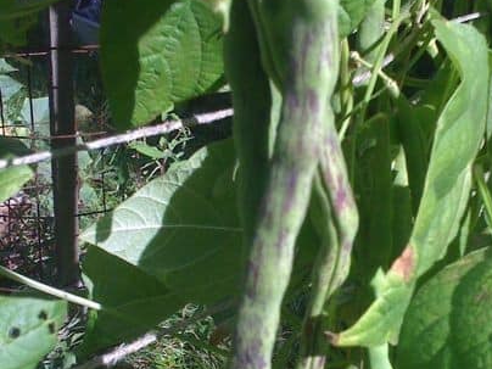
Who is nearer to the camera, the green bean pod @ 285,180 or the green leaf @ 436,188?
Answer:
The green bean pod is closer.
